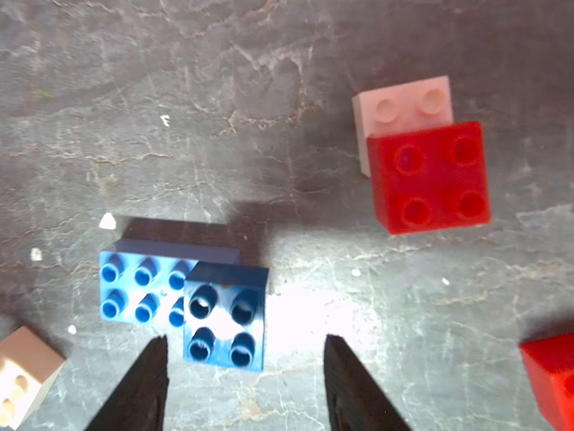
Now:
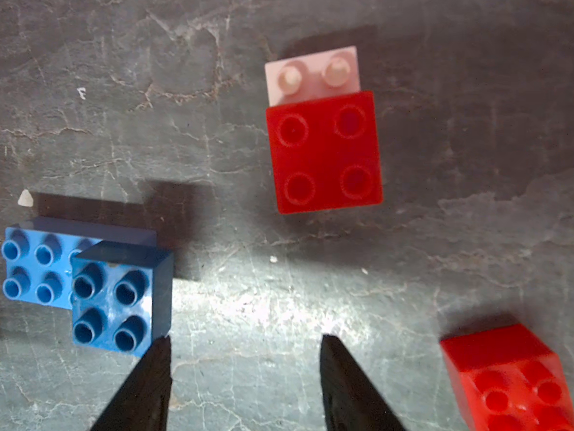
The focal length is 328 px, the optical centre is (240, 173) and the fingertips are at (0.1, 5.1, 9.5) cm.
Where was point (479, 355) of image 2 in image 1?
[565, 358]
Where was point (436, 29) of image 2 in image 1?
[513, 55]
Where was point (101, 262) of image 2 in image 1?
[213, 284]
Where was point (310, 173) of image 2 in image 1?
[426, 198]
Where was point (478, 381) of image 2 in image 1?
[568, 382]
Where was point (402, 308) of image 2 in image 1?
[482, 315]
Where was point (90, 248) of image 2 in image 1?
[194, 270]
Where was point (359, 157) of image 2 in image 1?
[473, 183]
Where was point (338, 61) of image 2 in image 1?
[432, 91]
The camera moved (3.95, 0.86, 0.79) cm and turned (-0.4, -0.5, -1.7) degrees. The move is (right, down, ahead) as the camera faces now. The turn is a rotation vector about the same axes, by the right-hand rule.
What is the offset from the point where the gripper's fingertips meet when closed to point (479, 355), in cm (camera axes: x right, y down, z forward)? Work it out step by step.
Same point in image 1: (565, 358)
Lens distortion: small
Corrected for the turn = (565, 358) rotated by (0.4, 0.5, 1.7) degrees = (564, 366)
Disparity in x = 564 - 479 = 85 px
Pixels from centre = 564 - 240 = 324 px
Depth = (focal length · move right - pixels from centre · move ahead) / disparity = (328 · 3.95 - 324 · 0.79) / 85 = (1295.6 - 255.96) / 85 = 1039.64 / 85 = 12.2 cm
Right of the camera ≈ 8.9 cm
Down from the camera ≈ 6.3 cm
Offset = (right, down, depth) - fingertips = (8.9, 6.3, 12.2) - (0.1, 5.1, 9.5) = (8.8, 1.2, 2.7) cm
If I closed now, would that point be between the fingertips? no
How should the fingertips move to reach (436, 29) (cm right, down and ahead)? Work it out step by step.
Same point in image 1: (513, 55)
Lens distortion: small
Corrected for the turn = (513, 55) rotated by (0.4, 0.5, 1.7) degrees = (522, 60)
Disparity in x = 522 - 436 = 86 px
Pixels from centre = 522 - 240 = 282 px
Depth = (focal length · move right - pixels from centre · move ahead) / disparity = (328 · 3.95 - 282 · 0.79) / 86 = (1295.6 - 222.78) / 86 = 1072.82 / 86 = 12.5 cm
Right of the camera ≈ 7.4 cm
Down from the camera ≈ -5.2 cm
Offset = (right, down, depth) - fingertips = (7.4, -5.2, 12.5) - (0.1, 5.1, 9.5) = (7.3, -10.3, 3.0) cm
If I closed now, would that point be between the fingertips? no
